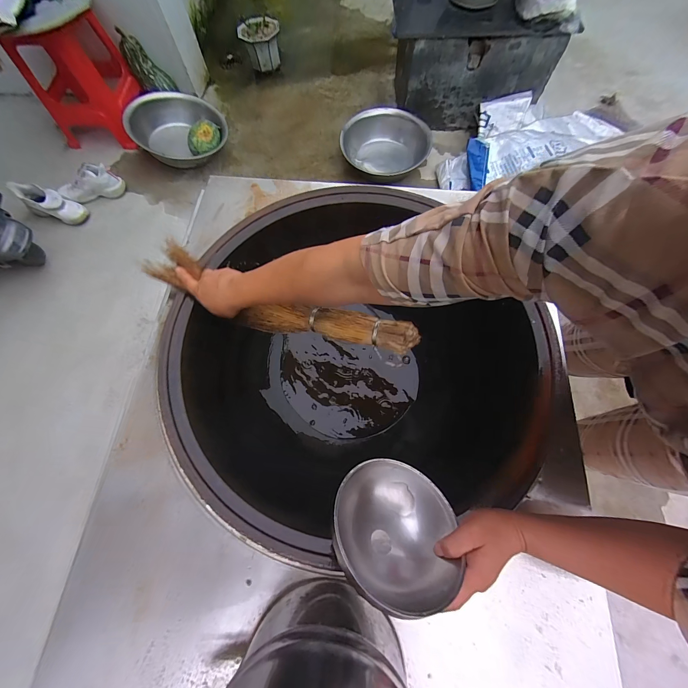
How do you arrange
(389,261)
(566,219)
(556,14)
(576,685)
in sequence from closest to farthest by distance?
(566,219)
(389,261)
(576,685)
(556,14)

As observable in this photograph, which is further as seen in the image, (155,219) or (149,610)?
(155,219)

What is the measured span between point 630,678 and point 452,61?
2367mm

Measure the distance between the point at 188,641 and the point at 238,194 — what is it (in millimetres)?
729

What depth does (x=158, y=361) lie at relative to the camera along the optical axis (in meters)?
0.479

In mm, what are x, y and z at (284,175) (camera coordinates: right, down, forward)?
(-314, -890, 1580)

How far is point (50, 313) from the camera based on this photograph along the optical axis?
4.023 feet

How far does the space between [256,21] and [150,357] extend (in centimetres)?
215.9

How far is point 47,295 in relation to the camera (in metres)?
1.261

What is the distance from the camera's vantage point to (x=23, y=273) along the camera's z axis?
1263mm

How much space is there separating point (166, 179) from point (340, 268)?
1596 mm

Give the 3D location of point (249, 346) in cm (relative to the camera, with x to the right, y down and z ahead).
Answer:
(-20.1, 0.5, 63.7)

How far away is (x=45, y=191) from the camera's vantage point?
4.224 feet

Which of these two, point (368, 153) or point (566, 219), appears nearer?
point (566, 219)

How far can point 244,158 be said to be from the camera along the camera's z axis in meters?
1.562

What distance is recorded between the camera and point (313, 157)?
1.619m

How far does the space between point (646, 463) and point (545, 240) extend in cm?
58.1

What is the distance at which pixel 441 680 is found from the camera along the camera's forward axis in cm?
35.8

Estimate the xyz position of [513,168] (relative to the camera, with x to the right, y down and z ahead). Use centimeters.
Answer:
(79.4, -82.2, 139.5)

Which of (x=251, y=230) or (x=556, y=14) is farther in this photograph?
(x=556, y=14)

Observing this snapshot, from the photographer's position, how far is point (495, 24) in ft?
4.116

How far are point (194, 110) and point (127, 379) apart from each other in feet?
4.506

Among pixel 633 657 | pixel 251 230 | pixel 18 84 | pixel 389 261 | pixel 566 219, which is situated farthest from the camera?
pixel 18 84
